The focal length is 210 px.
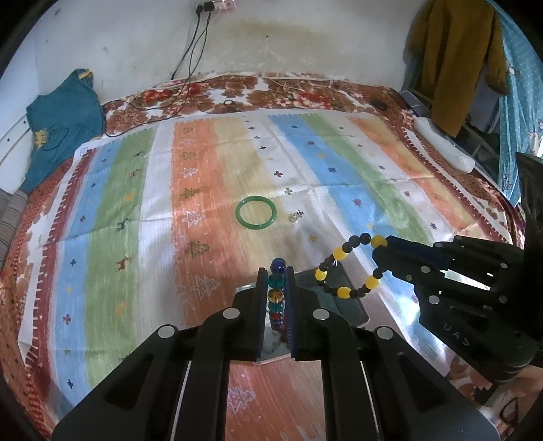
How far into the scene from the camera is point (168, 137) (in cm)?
50.7

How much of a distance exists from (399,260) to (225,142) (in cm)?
50.6

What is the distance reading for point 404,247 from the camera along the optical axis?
137 mm

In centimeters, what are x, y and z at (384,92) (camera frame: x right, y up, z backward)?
(60.7, 72.9, -87.0)

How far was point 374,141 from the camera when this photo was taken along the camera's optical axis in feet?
2.14

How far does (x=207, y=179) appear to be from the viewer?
0.42 m

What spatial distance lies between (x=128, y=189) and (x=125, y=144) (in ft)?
0.79

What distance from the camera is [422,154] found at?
678 millimetres

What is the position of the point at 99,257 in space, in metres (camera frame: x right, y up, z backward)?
(-0.314, -0.061, -0.270)

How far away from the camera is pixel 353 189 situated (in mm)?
451

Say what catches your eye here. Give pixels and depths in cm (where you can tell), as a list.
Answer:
- striped cloth [203,203]: 37.9 cm
- teal shirt [64,119]
- small clear ring [296,215]
- green bangle [256,213]
- multicoloured glass-bead bracelet [276,295]

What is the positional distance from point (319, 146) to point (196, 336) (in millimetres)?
574

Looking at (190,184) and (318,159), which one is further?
(318,159)

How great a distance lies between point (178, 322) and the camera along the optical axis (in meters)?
0.24

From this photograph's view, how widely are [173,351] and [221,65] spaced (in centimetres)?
104.5

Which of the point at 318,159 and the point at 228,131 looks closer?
the point at 318,159

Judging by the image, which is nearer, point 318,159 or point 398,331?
point 398,331

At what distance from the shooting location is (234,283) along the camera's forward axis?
0.29 metres
